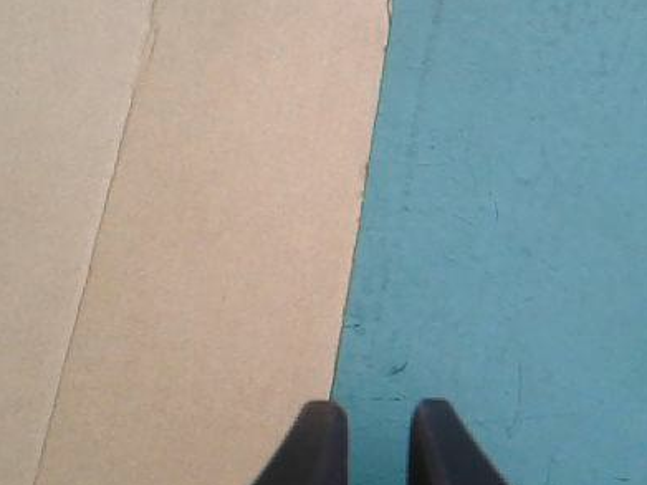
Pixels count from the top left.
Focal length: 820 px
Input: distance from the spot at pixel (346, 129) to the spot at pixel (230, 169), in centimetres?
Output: 4.8 centimetres
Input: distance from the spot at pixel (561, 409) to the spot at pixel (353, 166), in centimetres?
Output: 12.1 centimetres
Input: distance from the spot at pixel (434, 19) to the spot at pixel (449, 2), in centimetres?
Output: 1.0 centimetres
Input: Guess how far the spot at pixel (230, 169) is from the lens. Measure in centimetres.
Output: 31.7 centimetres
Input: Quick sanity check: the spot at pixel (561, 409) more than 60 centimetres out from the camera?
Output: nope
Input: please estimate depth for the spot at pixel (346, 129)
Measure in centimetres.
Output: 32.4 centimetres
